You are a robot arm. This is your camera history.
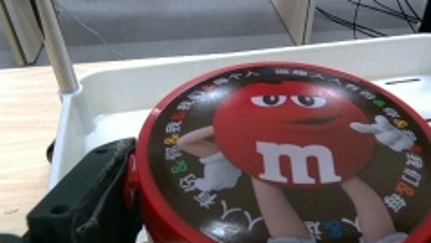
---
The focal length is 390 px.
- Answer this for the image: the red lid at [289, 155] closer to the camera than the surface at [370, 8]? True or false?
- true
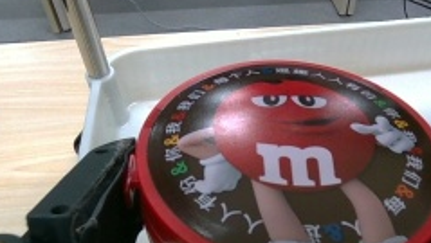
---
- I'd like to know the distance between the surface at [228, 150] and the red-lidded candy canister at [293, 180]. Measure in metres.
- 0.014 m
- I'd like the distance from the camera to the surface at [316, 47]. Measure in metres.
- 0.254 m
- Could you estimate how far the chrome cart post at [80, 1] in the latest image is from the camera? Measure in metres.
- 0.189 m
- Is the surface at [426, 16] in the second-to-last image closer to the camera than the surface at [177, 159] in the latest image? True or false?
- false
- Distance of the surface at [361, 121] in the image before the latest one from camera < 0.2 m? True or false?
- true
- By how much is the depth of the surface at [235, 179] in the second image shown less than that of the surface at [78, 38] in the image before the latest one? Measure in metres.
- 1.703 m
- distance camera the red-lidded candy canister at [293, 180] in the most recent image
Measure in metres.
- 0.070 m
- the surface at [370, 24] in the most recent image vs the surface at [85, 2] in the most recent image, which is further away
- the surface at [370, 24] in the most recent image
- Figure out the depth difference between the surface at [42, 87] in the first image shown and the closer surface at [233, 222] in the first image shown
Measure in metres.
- 0.346 m
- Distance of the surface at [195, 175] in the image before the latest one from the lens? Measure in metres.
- 0.072 m
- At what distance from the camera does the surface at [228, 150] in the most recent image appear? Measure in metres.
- 0.076 m
